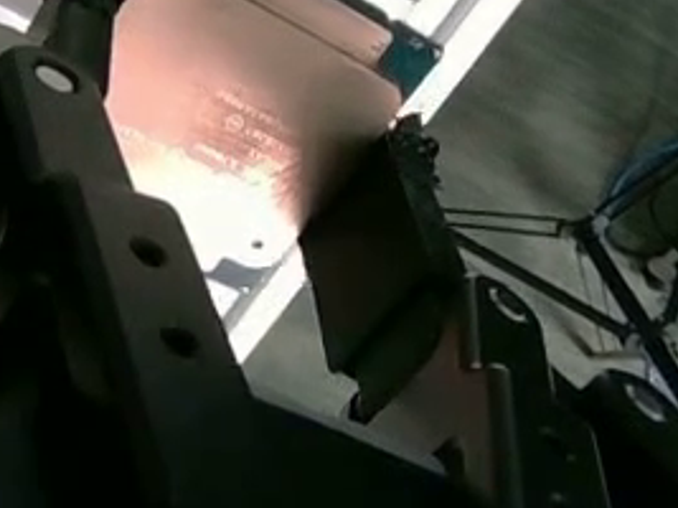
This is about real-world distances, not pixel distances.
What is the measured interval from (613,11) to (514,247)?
345mm

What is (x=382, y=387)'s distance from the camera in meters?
0.130

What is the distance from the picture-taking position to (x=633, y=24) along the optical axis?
1.385m

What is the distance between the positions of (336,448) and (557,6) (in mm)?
1339

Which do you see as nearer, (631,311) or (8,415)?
(8,415)

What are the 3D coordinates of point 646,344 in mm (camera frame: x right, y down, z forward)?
(333, 96, 1204)

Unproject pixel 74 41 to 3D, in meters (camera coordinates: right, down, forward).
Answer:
(-0.032, -0.025, 0.117)

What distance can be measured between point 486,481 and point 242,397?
0.026 meters

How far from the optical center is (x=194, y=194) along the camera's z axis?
149 mm

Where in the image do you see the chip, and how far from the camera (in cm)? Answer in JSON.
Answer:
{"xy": [242, 128], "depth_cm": 14.3}

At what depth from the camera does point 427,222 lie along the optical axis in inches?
5.41

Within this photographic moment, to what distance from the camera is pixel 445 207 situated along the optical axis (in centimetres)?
152.1

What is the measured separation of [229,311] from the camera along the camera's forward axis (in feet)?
1.577

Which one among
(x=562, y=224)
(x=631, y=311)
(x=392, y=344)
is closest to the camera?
(x=392, y=344)

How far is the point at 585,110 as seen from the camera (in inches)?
57.32

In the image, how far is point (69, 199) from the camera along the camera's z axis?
0.277 ft
